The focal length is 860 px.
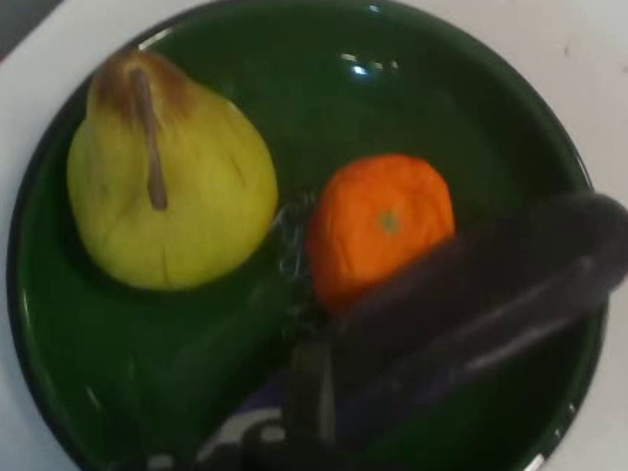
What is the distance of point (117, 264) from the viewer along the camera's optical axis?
301mm

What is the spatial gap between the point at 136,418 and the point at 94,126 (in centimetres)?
11.1

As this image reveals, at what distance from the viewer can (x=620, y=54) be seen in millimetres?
394

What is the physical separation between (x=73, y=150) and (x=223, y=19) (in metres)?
0.087

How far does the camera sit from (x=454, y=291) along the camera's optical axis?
27.5 centimetres

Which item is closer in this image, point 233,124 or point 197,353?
point 233,124

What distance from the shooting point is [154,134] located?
27.0 centimetres

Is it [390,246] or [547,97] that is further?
[547,97]

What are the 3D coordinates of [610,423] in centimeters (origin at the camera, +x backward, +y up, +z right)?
(-34.1, -7.5, 11.7)

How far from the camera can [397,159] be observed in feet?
1.038

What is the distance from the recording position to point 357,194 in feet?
1.012

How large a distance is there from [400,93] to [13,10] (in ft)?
0.806

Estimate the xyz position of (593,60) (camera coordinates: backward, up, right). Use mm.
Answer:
(-392, 81, 129)

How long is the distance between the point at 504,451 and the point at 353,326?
82 mm

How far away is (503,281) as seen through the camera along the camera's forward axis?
27.3cm

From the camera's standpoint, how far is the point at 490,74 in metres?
0.353

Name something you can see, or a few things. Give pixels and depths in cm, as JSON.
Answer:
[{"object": "eggplant", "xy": [501, 297], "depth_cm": 27.1}, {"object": "pear", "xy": [166, 189], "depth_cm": 28.1}, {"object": "orange", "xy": [380, 226], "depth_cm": 30.6}, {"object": "green plate", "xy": [331, 54], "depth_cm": 37.1}]

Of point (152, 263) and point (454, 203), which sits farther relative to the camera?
point (454, 203)
